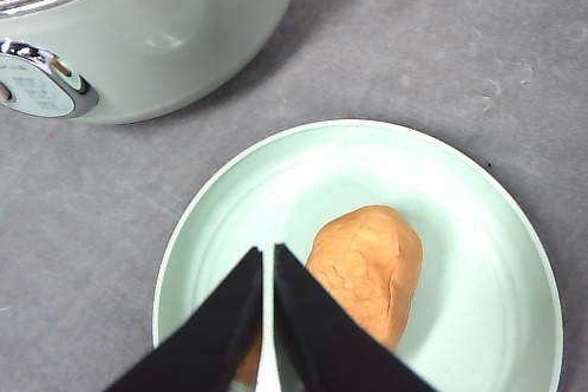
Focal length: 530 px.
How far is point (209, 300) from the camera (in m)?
0.10
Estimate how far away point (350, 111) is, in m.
0.34
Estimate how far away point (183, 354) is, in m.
0.08
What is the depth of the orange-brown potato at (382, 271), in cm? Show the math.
Actual span ~ 5.2 cm
Edges: (334, 219), (411, 303)
Span in the image = sqrt((411 - 334)**2 + (303 - 219)**2) = 114 px
Distance = focal length * actual span / span in the image = 530 * 5.2 / 114 = 24.2 cm
